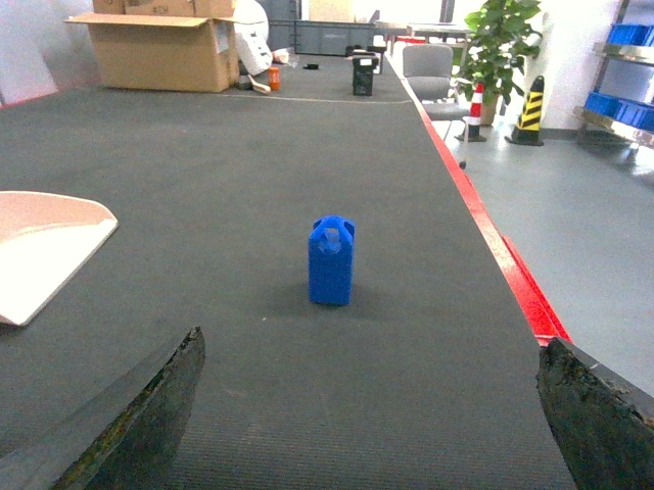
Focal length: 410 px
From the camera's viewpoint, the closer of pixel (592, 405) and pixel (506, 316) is pixel (592, 405).
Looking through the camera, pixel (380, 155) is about 37.7 inches away.
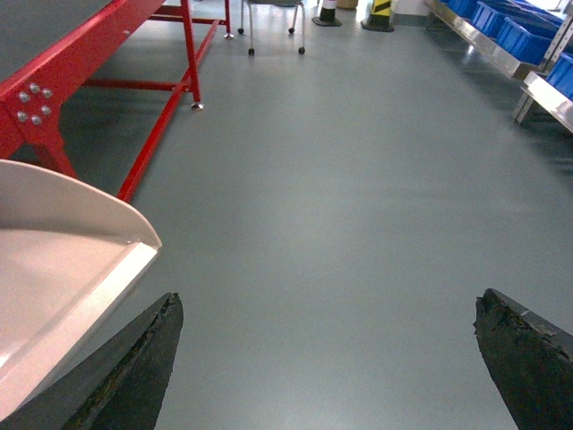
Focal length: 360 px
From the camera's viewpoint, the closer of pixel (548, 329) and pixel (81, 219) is pixel (548, 329).
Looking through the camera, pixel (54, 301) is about 9.6 inches away.
